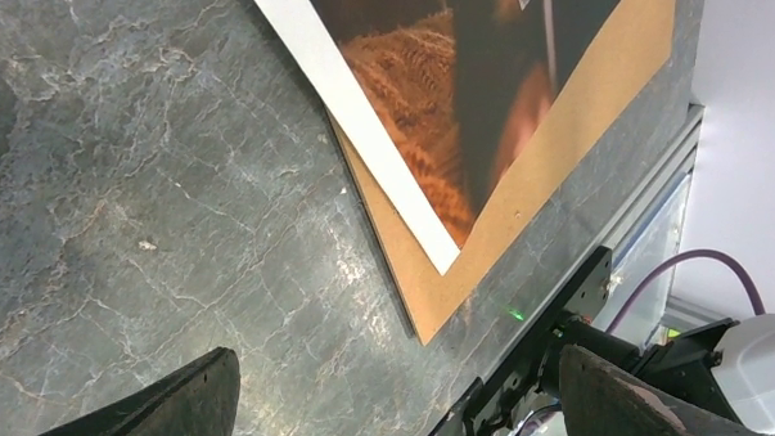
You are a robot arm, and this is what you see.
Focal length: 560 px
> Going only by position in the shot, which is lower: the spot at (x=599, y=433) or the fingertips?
the spot at (x=599, y=433)
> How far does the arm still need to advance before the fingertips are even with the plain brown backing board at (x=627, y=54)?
roughly 0.265 metres
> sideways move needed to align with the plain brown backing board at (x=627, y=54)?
0.150 metres to the right
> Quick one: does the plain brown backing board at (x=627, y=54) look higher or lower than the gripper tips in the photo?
higher
